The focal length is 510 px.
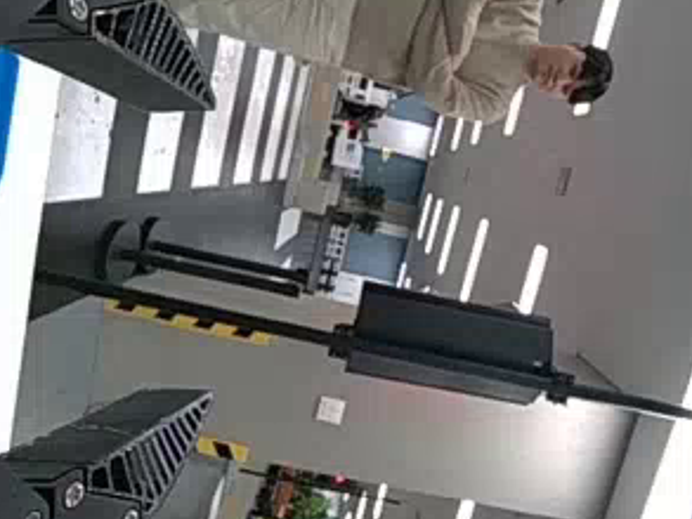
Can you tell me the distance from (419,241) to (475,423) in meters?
6.796

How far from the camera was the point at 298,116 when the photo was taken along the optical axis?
5817 millimetres

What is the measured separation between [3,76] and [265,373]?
6.936 feet

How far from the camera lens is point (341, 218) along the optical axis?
8.799 m

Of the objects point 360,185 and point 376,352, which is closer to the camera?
point 376,352

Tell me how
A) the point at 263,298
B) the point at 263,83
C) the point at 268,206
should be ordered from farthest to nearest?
the point at 268,206
the point at 263,83
the point at 263,298

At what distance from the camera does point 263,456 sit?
247.9 cm

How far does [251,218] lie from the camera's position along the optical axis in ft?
15.432

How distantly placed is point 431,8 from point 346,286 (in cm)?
774.7

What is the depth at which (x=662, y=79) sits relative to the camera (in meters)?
2.848

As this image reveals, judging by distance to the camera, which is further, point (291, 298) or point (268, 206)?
point (268, 206)

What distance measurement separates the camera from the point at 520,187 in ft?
16.959

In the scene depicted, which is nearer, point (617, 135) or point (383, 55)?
point (383, 55)

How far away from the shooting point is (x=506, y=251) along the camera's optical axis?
519.2cm

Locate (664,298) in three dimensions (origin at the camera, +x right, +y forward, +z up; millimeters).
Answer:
(1607, 2421, -199)

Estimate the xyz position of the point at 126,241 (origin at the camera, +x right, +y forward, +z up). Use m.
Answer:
(-0.966, 2.373, 0.080)

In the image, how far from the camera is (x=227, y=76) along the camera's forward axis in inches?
130.05

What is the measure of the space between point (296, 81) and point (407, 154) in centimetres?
434.8

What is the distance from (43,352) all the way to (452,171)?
7.611 meters

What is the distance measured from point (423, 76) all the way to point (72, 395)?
6.399ft

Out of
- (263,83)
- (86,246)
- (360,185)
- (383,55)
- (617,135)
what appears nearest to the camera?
(383,55)

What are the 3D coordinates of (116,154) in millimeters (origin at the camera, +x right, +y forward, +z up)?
(-938, 2201, 436)

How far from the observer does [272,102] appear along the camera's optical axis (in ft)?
15.010
